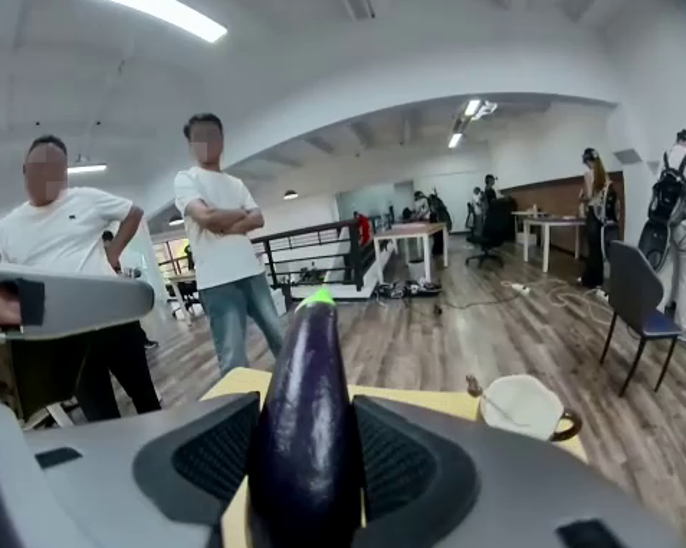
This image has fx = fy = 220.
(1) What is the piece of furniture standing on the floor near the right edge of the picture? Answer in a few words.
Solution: a dark chair with thin legs
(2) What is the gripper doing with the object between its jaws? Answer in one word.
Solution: Grasping
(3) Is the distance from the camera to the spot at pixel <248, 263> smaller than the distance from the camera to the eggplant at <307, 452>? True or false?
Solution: false
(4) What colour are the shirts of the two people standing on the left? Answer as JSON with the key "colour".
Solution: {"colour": "white"}
